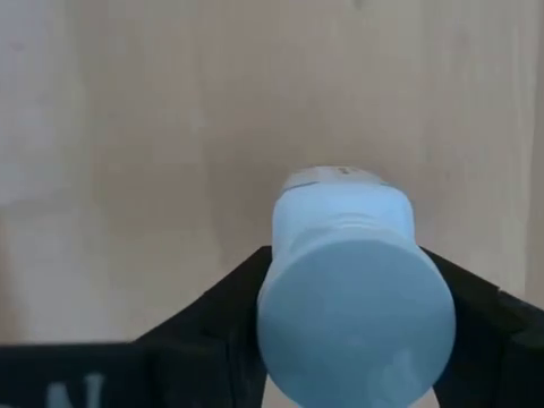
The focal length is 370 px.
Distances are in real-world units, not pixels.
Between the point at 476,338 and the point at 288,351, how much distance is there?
35 millimetres

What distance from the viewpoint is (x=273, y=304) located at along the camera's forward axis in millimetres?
67

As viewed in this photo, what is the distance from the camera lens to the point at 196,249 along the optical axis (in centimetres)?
16.7

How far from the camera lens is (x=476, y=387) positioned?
65 millimetres

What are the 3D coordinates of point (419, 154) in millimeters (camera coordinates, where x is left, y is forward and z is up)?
(-63, 150, 21)

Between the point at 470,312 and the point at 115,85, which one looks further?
the point at 115,85

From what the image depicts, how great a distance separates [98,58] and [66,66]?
1.4 centimetres

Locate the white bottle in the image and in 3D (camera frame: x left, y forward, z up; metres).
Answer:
(348, 300), at (-0.014, 0.065, -0.017)

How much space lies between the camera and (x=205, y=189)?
0.161 m

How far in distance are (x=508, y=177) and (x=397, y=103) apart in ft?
0.191

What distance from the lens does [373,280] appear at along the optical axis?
0.212ft

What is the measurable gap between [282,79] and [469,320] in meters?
0.114

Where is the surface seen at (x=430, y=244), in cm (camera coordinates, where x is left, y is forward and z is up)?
(-7.0, 15.7, -1.8)

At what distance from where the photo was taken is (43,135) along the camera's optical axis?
162 mm

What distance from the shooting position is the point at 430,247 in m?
0.157

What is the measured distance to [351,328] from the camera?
0.214 feet

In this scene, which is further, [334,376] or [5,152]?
[5,152]

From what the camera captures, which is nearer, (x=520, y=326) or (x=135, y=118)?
(x=520, y=326)
